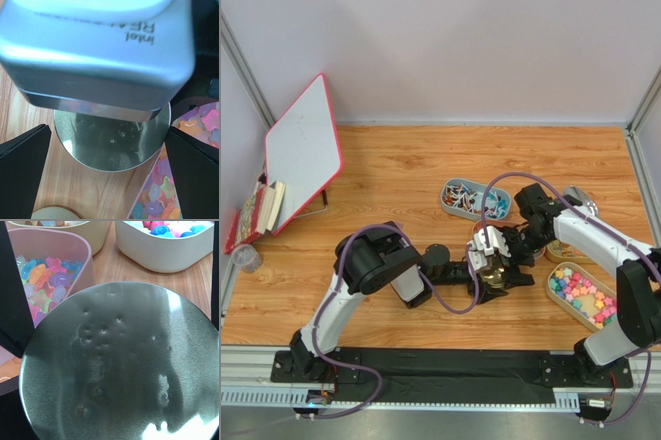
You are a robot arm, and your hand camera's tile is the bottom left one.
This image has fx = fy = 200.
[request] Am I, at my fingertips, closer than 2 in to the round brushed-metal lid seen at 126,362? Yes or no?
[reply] no
